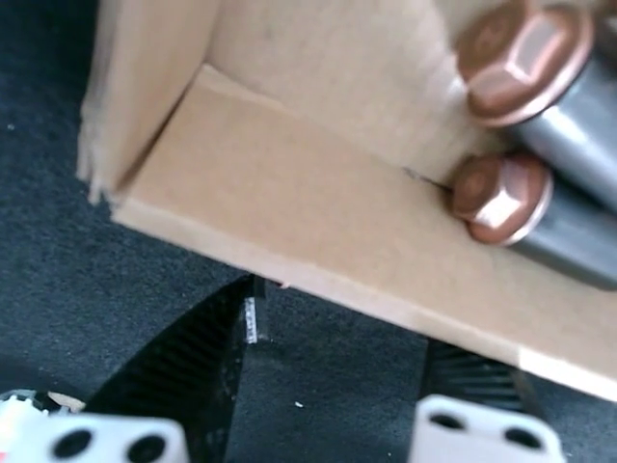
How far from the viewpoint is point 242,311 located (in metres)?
0.115

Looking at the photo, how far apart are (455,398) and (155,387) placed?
0.059m

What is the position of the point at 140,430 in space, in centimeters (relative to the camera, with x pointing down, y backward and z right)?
(3.4, -7.4, -2.8)

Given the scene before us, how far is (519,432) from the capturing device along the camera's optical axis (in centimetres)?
7.7

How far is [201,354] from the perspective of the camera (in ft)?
0.322

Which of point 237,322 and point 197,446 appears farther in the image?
point 237,322

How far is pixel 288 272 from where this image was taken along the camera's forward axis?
0.084 meters

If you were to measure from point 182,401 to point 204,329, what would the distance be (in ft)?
0.073

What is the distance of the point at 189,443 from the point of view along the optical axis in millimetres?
78

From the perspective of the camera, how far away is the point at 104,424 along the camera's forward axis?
75 millimetres

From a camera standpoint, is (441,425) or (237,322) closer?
(441,425)

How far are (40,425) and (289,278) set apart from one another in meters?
0.049

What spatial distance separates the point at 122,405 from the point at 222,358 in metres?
0.023

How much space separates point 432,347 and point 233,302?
0.051m

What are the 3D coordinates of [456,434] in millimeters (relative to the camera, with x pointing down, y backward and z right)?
(35, -76, 26)

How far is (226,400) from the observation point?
10.0cm

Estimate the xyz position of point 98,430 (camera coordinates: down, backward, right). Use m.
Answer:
(0.034, -0.074, -0.035)

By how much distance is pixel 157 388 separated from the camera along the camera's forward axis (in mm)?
88

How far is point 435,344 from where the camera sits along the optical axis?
0.099 metres

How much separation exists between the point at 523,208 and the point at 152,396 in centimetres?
9.0
